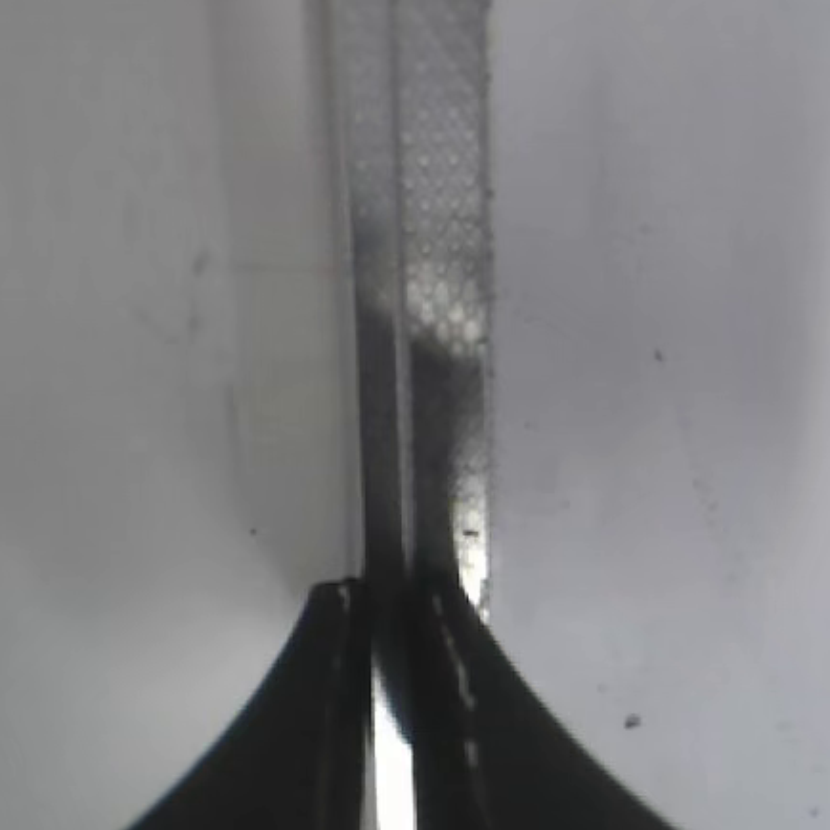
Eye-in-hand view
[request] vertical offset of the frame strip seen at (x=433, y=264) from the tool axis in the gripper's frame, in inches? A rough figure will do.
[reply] up by 2
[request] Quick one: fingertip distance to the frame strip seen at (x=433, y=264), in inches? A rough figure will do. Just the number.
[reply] 2
